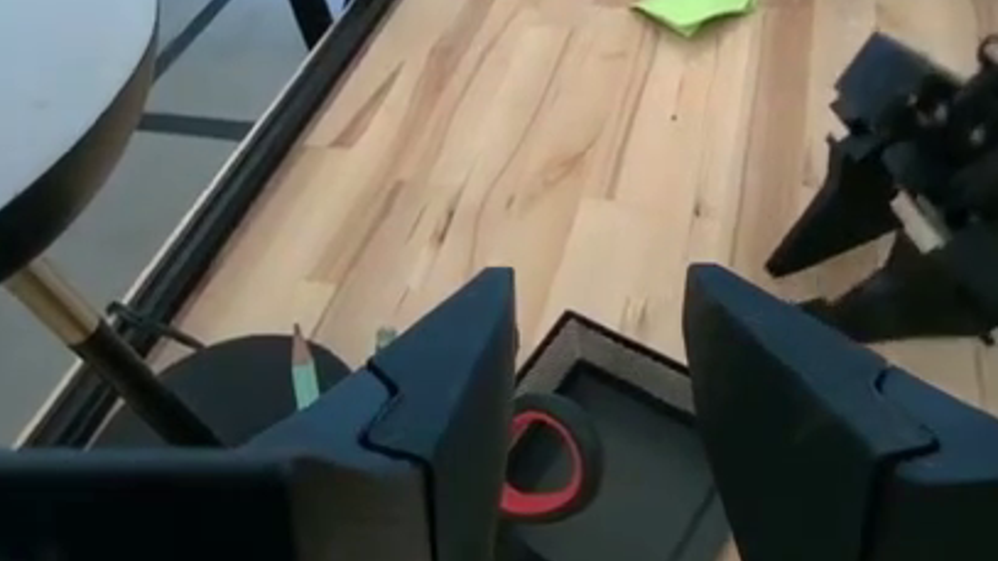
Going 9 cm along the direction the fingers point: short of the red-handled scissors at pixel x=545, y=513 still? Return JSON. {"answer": true}
